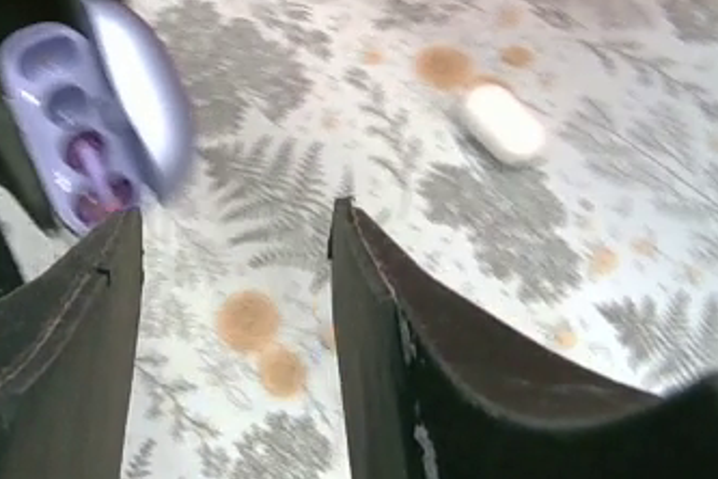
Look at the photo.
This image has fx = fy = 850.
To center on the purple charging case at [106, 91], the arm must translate left.
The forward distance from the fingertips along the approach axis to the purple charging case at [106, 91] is 83 millimetres.
